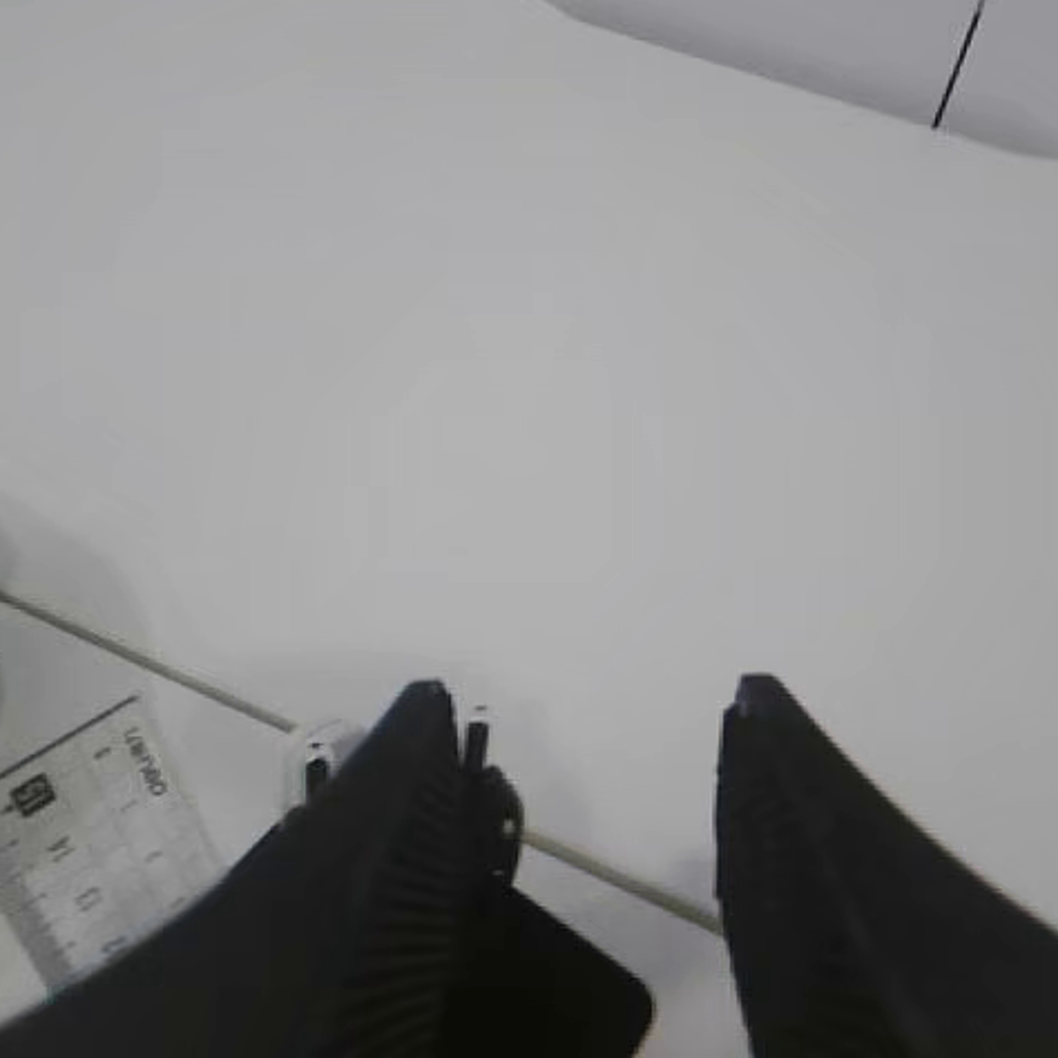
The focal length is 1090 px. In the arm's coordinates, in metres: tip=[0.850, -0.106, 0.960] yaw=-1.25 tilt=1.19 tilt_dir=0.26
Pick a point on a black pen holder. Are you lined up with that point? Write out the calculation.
Black pen holder: pixel (550, 994)
Going straight down, the gripper lands at: (485, 1015)
Error right in the image: about 0.010 m
Error up in the image: about 0.003 m
Image right, in the arm's axes = (cos(yaw), sin(yaw)) = (cos(-1.25), sin(-1.25)) = (0.315, -0.949)
Image up, in the arm's axes = (-sin(yaw), cos(yaw)) = (0.949, 0.315)
Move = error right * image right + error up * image up = 0.010 * (0.315, -0.949) + 0.003 * (0.949, 0.315) = (0.006, -0.009) m
Goal = tip + move = (0.850, -0.106) + (0.006, -0.009) = (0.856, -0.115) m
Distance to move = sqrt(0.006^2 + (-0.009)^2) = 0.011 m
Lined up (within 0.02 m)? 0.011 < 0.02, so yes
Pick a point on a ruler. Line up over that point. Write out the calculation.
Ruler: pixel (90, 860)
Going straight down, the gripper lands at: (485, 1015)
Error right in the image: about -0.064 m
Error up in the image: about 0.010 m
Image right, in the arm's axes = (cos(yaw), sin(yaw)) = (cos(-1.25), sin(-1.25)) = (0.315, -0.949)
Image up, in the arm's axes = (-sin(yaw), cos(yaw)) = (0.949, 0.315)
Move = error right * image right + error up * image up = -0.064 * (0.315, -0.949) + 0.010 * (0.949, 0.315) = (-0.011, 0.064) m
Goal = tip + move = (0.850, -0.106) + (-0.011, 0.064) = (0.839, -0.042) m
Distance to move = sqrt((-0.011)^2 + 0.064^2) = 0.065 m
Lined up before moving (within 0.02 m)? 0.065 >= 0.02, so no
